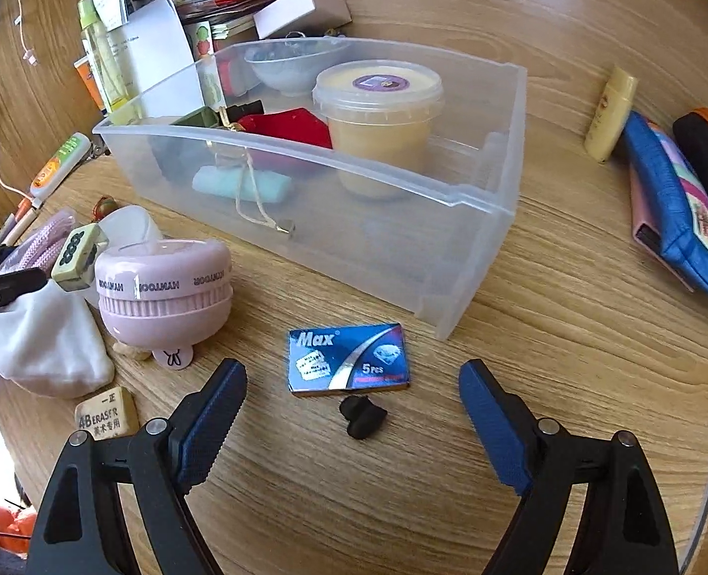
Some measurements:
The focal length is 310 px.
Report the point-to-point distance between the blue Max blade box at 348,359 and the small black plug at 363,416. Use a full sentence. The direct distance between the blue Max blade box at 348,359 and the small black plug at 363,416 works out to 24 mm.
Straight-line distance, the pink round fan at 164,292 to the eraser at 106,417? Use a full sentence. The Euclidean distance from the pink round fan at 164,292 to the eraser at 106,417 measures 80 mm.
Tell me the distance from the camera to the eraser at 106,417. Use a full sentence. Along the camera's viewing axis, the eraser at 106,417 is 98 mm out.
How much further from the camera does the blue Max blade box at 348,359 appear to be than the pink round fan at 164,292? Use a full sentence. The front-to-back separation from the pink round fan at 164,292 back to the blue Max blade box at 348,359 is 31 mm.
